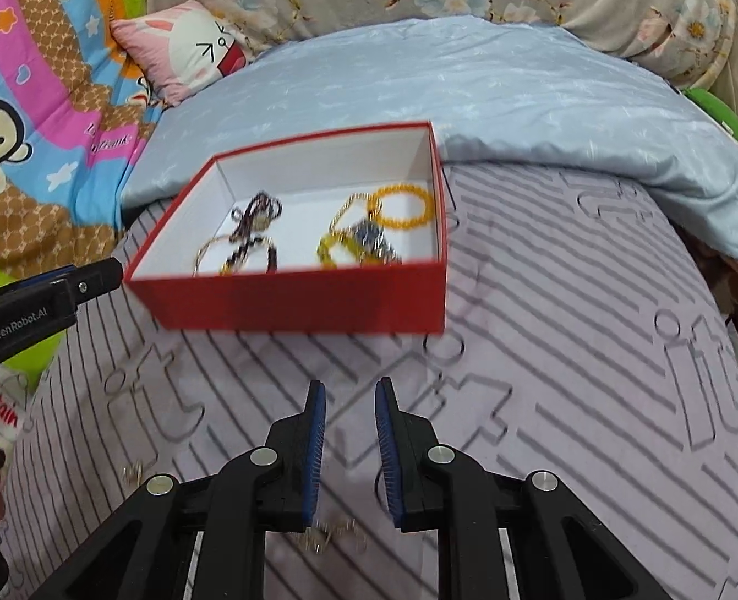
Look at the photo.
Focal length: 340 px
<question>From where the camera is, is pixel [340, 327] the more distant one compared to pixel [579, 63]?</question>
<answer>No</answer>
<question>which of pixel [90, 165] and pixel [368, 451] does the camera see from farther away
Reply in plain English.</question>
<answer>When pixel [90, 165] and pixel [368, 451] are compared by camera distance, the farther is pixel [90, 165].</answer>
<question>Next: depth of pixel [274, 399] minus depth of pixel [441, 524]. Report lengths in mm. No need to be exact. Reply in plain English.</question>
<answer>The depth of pixel [274, 399] minus the depth of pixel [441, 524] comes out to 139 millimetres.</answer>
